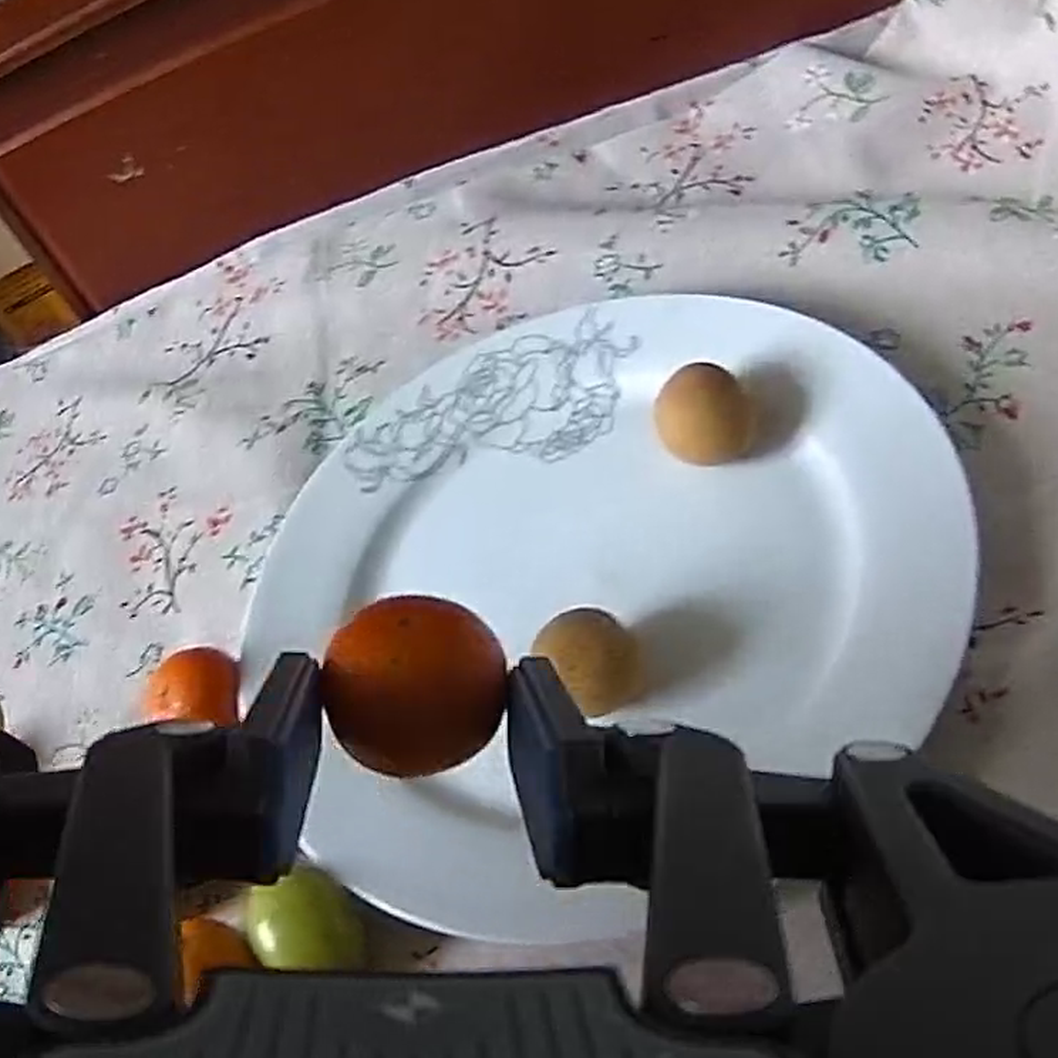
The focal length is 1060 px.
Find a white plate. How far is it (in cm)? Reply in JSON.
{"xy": [797, 589], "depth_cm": 25.3}
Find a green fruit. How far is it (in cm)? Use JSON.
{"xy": [299, 922], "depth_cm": 22.9}
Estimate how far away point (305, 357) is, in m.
0.413
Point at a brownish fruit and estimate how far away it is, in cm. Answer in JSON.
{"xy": [410, 679], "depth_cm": 13.6}
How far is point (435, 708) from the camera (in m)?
0.136
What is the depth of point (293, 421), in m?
0.389
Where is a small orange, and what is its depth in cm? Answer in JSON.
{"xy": [196, 684], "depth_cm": 29.1}
